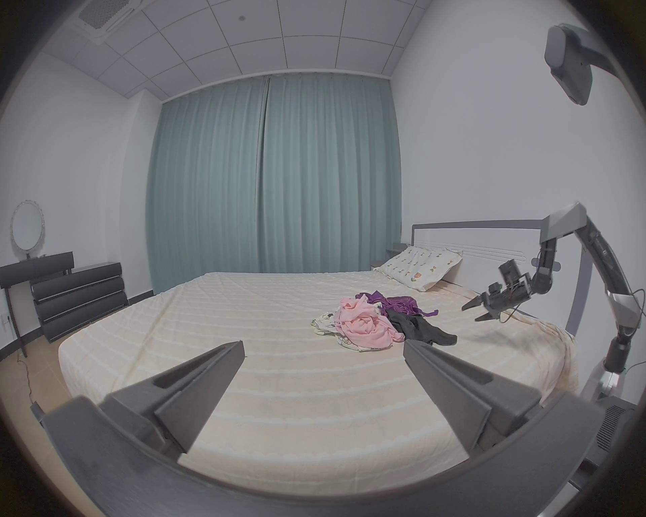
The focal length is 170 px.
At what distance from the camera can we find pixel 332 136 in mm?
1740

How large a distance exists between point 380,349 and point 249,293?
0.82m

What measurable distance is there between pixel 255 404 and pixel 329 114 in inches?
97.03

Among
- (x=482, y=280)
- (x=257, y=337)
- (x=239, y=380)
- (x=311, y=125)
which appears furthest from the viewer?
(x=311, y=125)

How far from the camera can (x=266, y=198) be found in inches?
70.70

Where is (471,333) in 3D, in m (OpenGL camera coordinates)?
(0.570, -0.288, -0.506)

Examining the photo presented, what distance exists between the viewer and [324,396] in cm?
33.6

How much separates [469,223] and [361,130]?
63.30 inches

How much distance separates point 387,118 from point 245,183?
1.88 metres

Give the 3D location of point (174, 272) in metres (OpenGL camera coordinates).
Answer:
(-1.949, -0.185, -1.865)

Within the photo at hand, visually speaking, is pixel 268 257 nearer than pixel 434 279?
No

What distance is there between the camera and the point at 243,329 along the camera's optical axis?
0.61m

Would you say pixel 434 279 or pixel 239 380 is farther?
pixel 434 279

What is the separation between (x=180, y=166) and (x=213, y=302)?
2.04 metres

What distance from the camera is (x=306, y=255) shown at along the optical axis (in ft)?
6.21

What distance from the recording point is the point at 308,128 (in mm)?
1715

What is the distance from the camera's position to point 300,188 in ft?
5.90

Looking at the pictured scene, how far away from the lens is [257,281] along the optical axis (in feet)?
4.22

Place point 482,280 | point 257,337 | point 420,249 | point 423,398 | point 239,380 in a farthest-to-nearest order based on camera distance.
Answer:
point 420,249
point 482,280
point 257,337
point 239,380
point 423,398

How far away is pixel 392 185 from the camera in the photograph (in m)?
1.86

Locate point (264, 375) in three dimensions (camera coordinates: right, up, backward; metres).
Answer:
(-0.153, -0.307, -0.394)

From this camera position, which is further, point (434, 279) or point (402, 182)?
point (402, 182)

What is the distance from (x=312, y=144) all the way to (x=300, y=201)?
2.227ft
